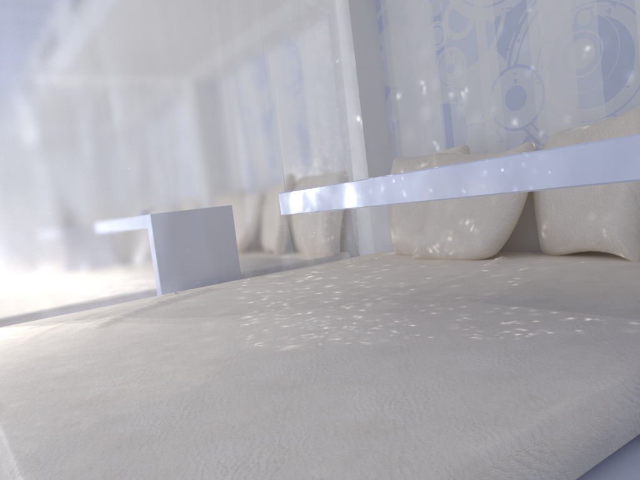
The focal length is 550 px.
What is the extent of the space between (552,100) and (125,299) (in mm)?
2034

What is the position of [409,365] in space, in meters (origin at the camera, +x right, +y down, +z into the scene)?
(0.16, 0.22, 0.97)

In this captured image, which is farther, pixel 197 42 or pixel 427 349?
pixel 197 42

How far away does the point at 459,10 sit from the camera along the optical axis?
2.71 m

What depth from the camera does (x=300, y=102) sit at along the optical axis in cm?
295

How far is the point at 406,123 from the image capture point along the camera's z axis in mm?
3106

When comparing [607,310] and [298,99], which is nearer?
[607,310]

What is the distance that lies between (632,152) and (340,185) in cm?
69

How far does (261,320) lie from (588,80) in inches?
66.4

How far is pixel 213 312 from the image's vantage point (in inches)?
69.6

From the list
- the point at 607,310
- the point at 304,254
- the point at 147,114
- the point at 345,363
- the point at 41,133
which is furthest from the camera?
the point at 304,254

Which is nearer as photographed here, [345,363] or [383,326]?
[345,363]

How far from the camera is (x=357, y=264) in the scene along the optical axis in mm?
2545

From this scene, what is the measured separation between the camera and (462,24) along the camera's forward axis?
8.88ft

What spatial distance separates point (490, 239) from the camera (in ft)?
7.05

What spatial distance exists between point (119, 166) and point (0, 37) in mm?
655

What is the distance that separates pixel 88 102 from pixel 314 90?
119cm

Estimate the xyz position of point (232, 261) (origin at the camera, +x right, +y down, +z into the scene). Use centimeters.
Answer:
(-43, 11, 272)

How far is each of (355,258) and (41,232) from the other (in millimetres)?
1462

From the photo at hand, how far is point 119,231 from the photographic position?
242 cm

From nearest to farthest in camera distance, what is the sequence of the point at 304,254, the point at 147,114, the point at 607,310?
the point at 607,310, the point at 147,114, the point at 304,254

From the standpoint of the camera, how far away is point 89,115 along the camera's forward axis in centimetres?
234

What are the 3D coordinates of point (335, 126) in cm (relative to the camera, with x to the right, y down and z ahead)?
(9, -63, 309)
